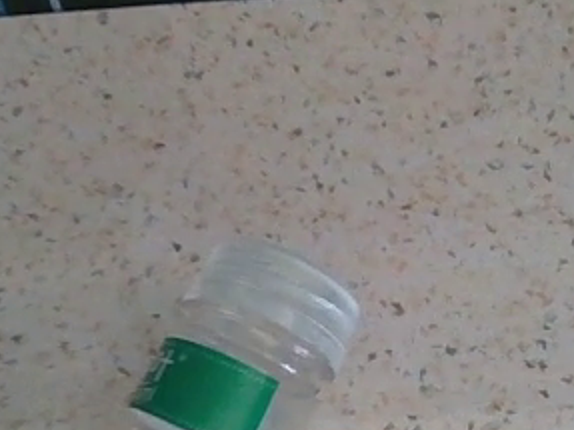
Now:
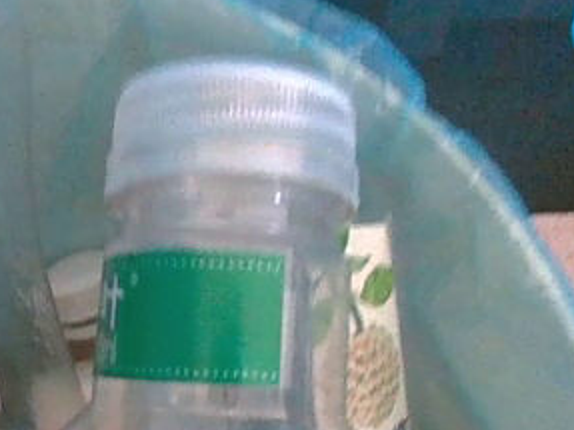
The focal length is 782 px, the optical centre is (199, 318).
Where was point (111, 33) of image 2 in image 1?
out of view
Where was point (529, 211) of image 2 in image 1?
out of view
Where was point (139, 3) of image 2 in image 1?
out of view
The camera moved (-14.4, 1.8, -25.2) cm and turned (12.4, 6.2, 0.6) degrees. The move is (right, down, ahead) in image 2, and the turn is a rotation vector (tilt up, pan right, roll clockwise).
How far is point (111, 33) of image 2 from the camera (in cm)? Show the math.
Match in image 1: out of view, so can't triangulate
Depth ≈ 19.4 cm
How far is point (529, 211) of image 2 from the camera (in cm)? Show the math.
Match in image 1: out of view, so can't triangulate
Depth ≈ 51.9 cm
